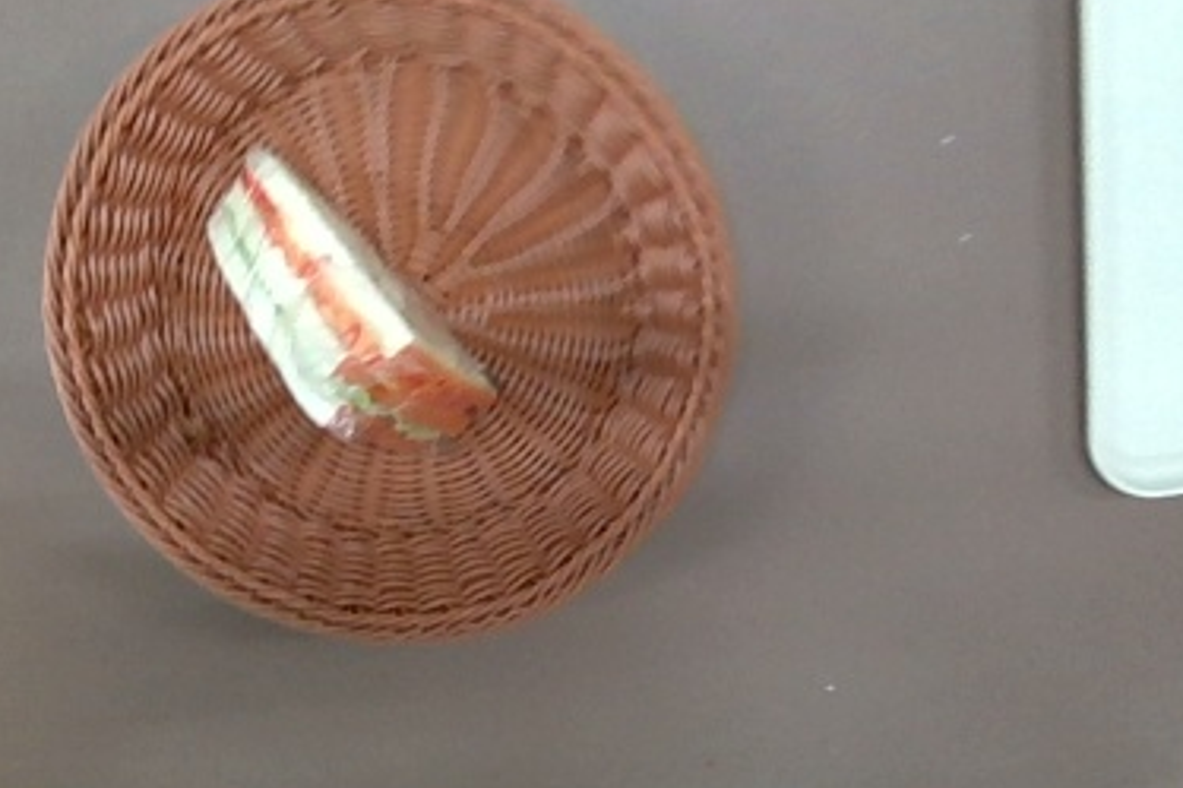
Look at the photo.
The round reddish-brown basket has a width of 29.1 centimetres.
The distance separating the sandwich at pixel [343, 311] and the round reddish-brown basket at pixel [640, 406] is roughly 15.6 centimetres.
From the lens, the round reddish-brown basket is about 55.7 centimetres away.
